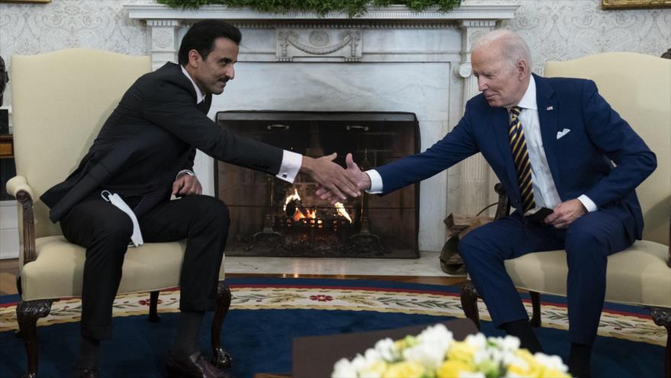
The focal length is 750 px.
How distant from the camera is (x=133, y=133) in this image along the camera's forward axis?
2.56 m

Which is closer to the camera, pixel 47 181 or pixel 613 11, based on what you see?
pixel 47 181

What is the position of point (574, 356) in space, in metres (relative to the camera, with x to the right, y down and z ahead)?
(0.71, 0.50, 2.24)

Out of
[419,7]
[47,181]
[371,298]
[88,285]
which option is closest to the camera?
[88,285]

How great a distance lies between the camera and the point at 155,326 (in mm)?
3061

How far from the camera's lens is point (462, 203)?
15.1 feet

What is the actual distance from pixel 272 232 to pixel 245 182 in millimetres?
366

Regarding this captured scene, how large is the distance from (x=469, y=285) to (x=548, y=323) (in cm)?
79

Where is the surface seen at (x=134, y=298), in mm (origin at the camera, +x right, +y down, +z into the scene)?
(-938, 509, 3492)

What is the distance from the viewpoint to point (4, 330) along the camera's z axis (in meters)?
3.00

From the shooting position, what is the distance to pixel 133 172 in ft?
8.32

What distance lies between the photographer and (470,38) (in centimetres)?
446

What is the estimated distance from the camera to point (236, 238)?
4.77m

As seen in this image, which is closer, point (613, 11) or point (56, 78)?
point (56, 78)

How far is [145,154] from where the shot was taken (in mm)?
2533

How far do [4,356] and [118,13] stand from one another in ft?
8.47

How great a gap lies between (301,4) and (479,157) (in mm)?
1401

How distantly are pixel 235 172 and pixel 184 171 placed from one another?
2018 mm

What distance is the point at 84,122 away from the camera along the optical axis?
2814mm

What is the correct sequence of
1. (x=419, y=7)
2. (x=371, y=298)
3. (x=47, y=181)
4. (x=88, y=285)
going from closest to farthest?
(x=88, y=285), (x=47, y=181), (x=371, y=298), (x=419, y=7)

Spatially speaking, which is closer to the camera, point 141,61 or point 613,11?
point 141,61

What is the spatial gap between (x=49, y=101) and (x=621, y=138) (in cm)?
203

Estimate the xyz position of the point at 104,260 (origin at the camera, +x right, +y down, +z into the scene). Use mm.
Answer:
(-695, 214, 2254)
